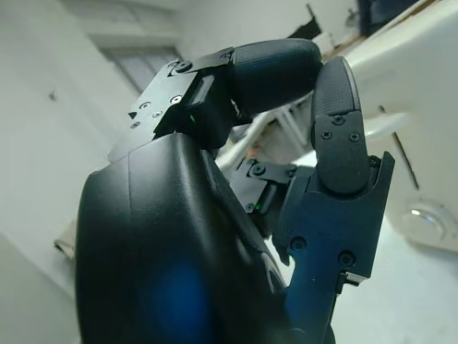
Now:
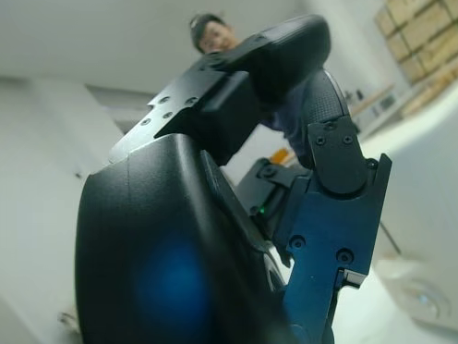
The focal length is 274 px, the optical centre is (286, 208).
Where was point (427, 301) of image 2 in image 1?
[433, 222]
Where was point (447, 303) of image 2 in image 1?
[454, 224]
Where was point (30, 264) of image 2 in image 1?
[17, 191]
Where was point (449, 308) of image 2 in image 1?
[455, 229]
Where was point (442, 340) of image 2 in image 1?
[440, 263]
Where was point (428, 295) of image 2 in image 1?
[435, 215]
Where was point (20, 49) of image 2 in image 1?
out of view
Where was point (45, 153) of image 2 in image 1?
[16, 71]
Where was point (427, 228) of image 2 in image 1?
[451, 135]
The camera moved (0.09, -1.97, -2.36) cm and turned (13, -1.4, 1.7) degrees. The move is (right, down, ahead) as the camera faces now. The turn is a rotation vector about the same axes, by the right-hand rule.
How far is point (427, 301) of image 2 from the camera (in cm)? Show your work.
Same point in image 1: (433, 222)
Lens distortion: small
With the camera's turn undone = (433, 222) rotated by (-13, 1.4, -1.7) degrees = (449, 282)
Shift in x = 449 − 427 = 22 px
Pixels from centre = 449 − 286 = 163 px
Depth = (focal length × move right − pixels from centre × move ahead) ÷ shift = (274 × 0.09 − 163 × (-2.36)) ÷ 22 = (24.66 − (-384.68)) ÷ 22 = 409.34 ÷ 22 = 18.6 cm
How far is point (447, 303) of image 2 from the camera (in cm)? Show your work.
Same point in image 1: (454, 224)
Lens distortion: small
With the camera's turn undone = (454, 224) rotated by (-13, 1.4, -1.7) degrees = (471, 284)
Shift in x = 471 − 447 = 24 px
Pixels from centre = 471 − 286 = 185 px
Depth = (focal length × move right − pixels from centre × move ahead) ÷ shift = (274 × 0.09 − 185 × (-2.36)) ÷ 24 = (24.66 − (-436.6)) ÷ 24 = 461.26 ÷ 24 = 19.2 cm
